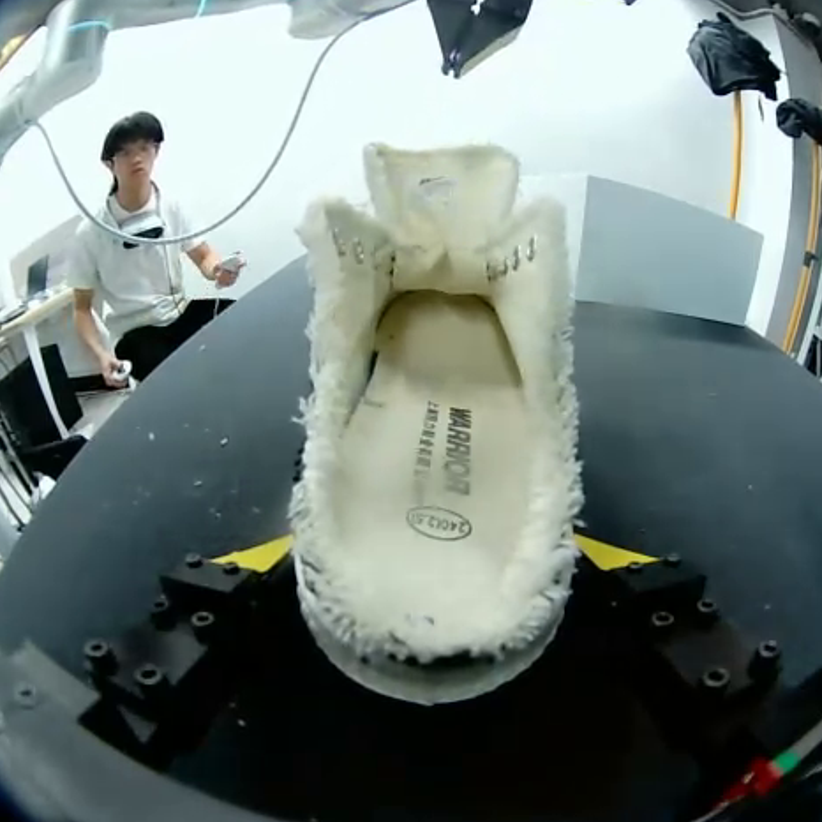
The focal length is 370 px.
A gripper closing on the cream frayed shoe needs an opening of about 70mm.
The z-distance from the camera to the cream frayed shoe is 109mm.
